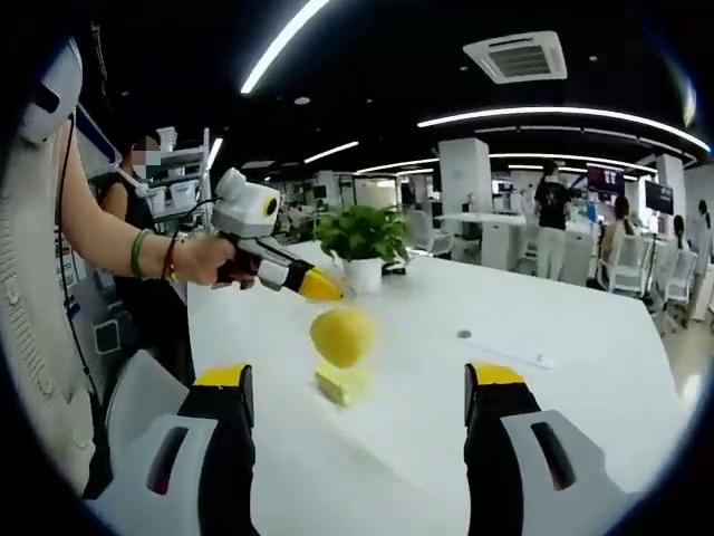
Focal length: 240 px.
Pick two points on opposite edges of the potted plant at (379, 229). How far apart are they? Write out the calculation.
True span ≈ 27.4 cm
Edge pixels: (342, 259), (400, 213)
Apparent span = √((400 − 342)² + (259 − 213)²) = 74 px
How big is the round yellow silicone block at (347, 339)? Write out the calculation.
True span ≈ 7.0 cm
Edge pixels: (322, 312), (362, 356)
Apparent span = √((362 − 322)² + (356 − 312)²) = 59 px
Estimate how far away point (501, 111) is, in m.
2.730
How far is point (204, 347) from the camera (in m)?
0.539
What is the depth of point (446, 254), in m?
3.511
